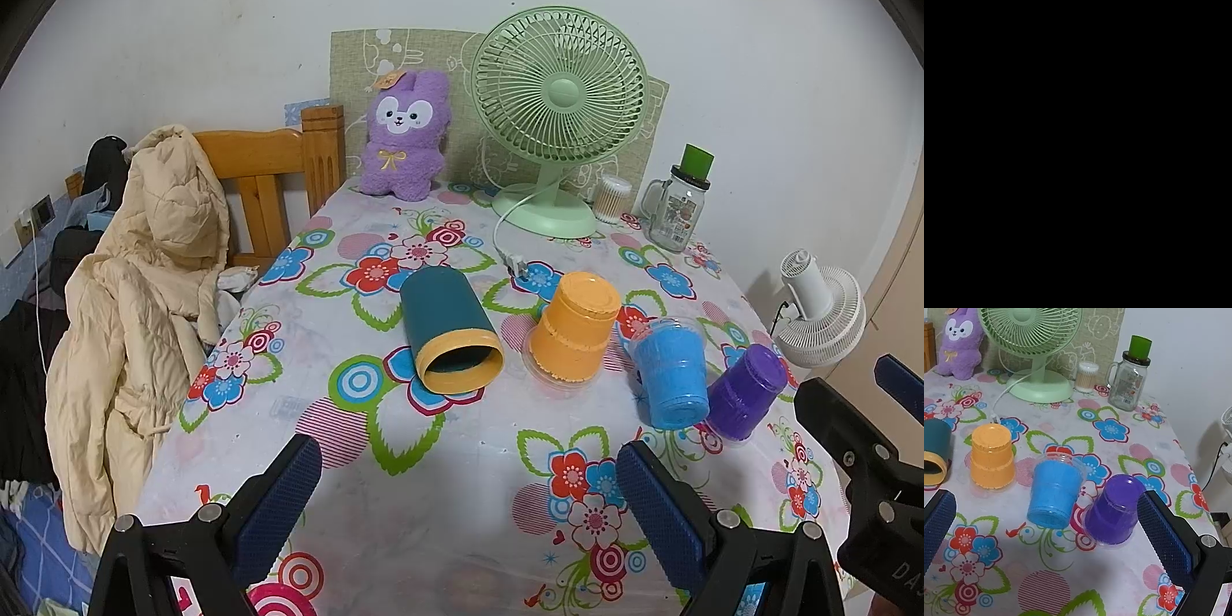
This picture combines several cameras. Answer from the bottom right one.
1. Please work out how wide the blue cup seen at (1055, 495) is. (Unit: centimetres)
5.9 cm
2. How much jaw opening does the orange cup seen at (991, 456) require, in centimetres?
5.8 cm
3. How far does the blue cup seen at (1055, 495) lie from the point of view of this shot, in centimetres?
26.1 cm
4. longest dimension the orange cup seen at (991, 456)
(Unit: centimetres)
9.3 cm
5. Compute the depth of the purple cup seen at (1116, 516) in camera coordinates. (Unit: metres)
0.232 m
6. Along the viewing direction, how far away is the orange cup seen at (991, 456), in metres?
0.282 m
